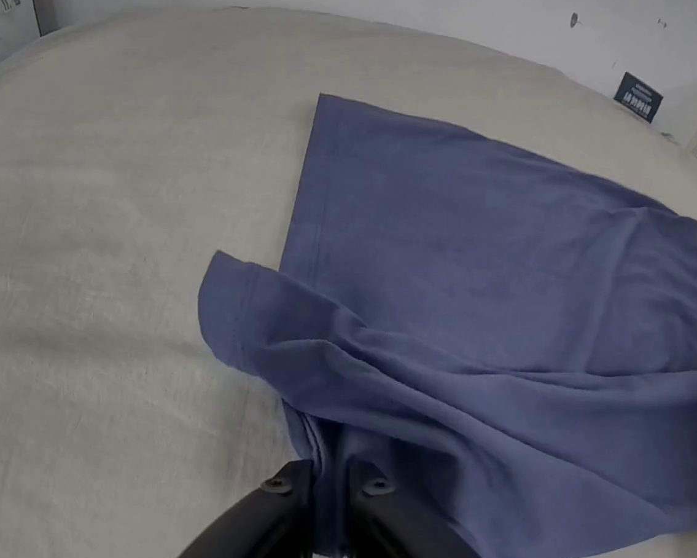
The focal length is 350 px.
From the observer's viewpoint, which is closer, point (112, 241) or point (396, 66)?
point (112, 241)

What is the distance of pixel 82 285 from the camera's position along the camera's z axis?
0.535 ft

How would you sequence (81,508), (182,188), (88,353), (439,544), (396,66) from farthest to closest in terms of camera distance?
(396,66) > (182,188) > (88,353) > (81,508) > (439,544)

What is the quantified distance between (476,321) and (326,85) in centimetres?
29.7

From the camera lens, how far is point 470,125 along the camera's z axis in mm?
337

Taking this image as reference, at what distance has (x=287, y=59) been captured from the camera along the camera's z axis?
0.388 meters

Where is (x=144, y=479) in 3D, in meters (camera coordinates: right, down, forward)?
(-0.086, 0.083, 0.113)

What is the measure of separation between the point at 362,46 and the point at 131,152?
0.408m

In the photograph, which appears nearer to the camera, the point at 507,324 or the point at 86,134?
the point at 507,324

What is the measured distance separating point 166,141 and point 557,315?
0.317 metres

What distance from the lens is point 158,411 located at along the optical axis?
132 mm

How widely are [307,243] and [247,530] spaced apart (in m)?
0.155

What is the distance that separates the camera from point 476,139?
29.7 centimetres

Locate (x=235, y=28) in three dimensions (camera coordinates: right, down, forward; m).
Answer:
(-0.194, -0.457, 0.506)

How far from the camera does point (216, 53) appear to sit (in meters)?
0.393

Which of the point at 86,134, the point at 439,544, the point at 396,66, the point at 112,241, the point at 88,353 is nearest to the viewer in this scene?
the point at 439,544

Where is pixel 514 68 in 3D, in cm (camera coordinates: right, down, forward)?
(35.4, -45.5, 61.0)

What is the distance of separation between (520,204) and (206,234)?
0.752ft

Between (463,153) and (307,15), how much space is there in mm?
649

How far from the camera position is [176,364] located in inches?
5.78

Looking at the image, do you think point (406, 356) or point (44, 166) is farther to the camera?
point (44, 166)

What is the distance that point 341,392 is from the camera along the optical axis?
5.10 inches

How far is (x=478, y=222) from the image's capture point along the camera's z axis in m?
0.230
